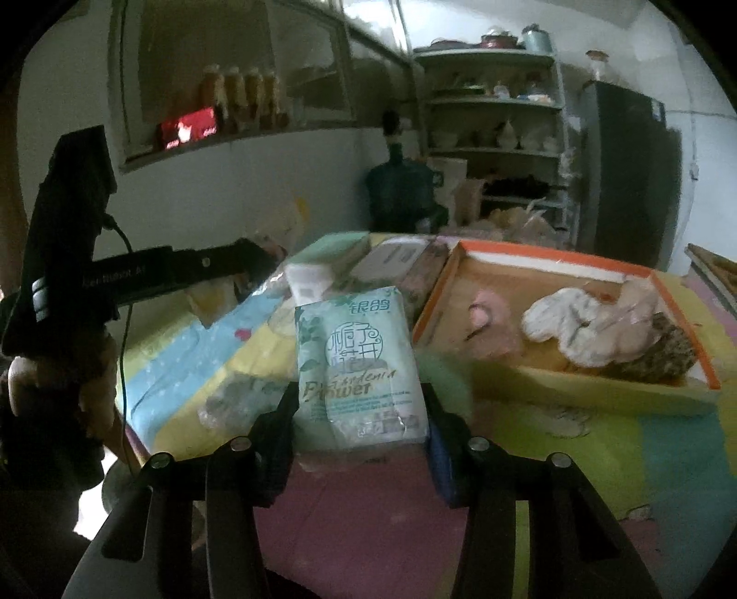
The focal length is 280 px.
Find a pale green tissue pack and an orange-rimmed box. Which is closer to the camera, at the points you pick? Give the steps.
Pale green tissue pack: at (359, 381), depth ~ 10.1 cm
Orange-rimmed box: at (495, 379), depth ~ 17.3 cm
Depths: 10.1 < 17.3
Answer: pale green tissue pack
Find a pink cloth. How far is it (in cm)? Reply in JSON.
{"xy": [372, 531], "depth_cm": 12.3}
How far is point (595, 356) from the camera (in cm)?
16.4
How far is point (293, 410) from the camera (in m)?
0.10
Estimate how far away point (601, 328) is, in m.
0.17
